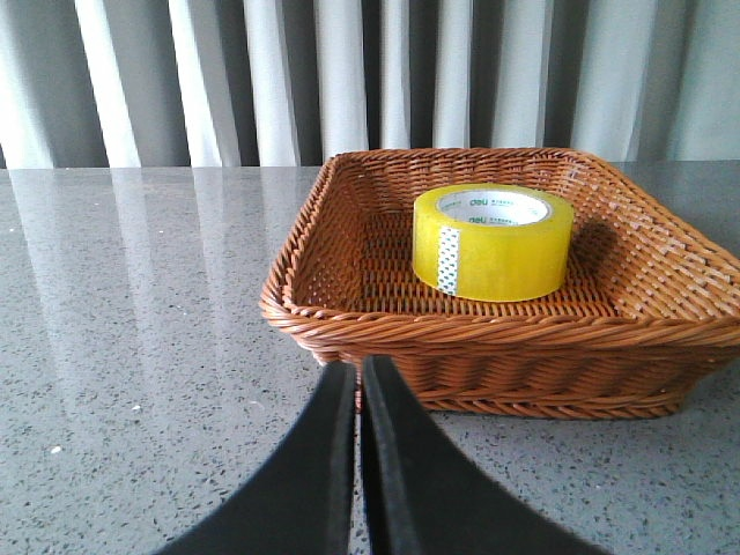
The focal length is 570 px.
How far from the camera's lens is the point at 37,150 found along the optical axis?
0.775 metres

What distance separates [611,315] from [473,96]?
45.2 cm

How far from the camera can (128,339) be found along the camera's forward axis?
14.58 inches

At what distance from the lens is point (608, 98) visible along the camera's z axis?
72.7 cm

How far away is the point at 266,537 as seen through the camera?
0.061 meters

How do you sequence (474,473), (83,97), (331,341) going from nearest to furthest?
(474,473), (331,341), (83,97)

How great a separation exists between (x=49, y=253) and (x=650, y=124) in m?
0.717

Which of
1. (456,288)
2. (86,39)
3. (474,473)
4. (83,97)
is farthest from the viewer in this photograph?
(83,97)

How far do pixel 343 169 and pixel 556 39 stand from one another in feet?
1.241

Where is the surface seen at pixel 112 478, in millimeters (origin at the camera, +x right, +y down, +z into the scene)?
(-118, 104, 262)

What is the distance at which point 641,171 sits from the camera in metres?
0.709

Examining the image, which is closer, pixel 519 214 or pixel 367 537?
pixel 367 537

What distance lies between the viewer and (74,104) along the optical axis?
78.8 centimetres

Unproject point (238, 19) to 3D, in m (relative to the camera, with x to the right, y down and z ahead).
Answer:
(-0.170, -0.301, 0.736)

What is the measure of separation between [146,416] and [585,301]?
11.09 inches

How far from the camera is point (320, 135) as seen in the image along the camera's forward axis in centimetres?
79.2

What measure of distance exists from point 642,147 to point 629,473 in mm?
606

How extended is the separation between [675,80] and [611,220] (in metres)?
0.430

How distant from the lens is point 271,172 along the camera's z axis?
0.742m

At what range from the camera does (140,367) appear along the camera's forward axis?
0.341 m

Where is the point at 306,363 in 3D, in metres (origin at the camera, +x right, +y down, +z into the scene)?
(-0.038, 0.067, 0.339)

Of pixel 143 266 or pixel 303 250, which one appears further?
pixel 143 266

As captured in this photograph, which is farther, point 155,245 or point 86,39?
point 86,39
